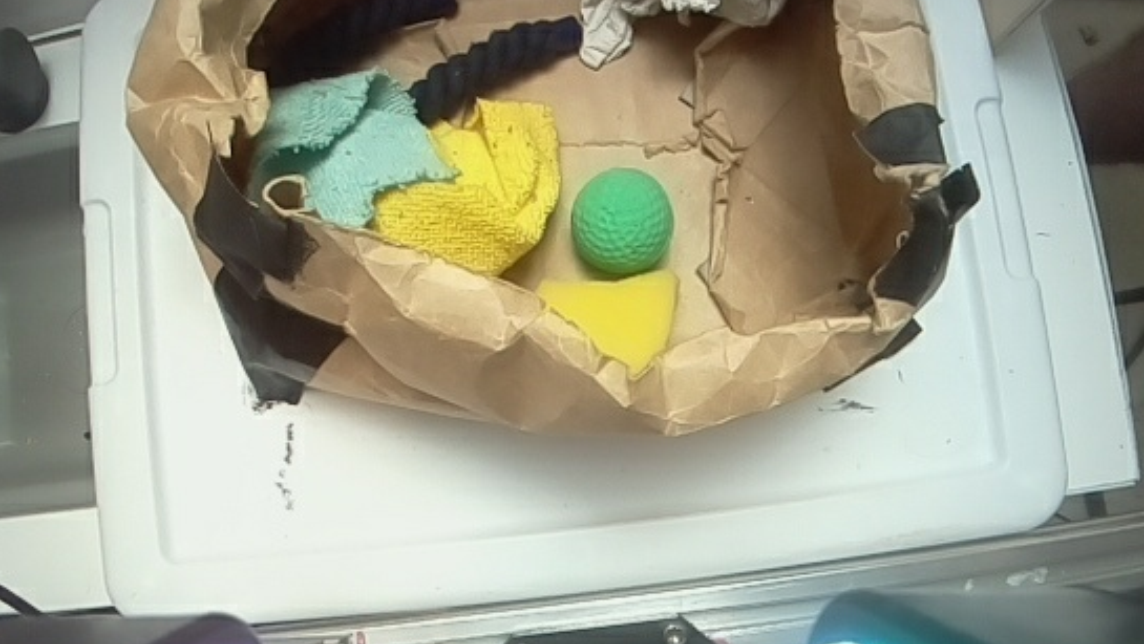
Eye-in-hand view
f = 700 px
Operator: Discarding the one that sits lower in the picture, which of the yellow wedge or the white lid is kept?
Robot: The yellow wedge
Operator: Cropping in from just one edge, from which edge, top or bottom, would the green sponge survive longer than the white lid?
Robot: Bottom
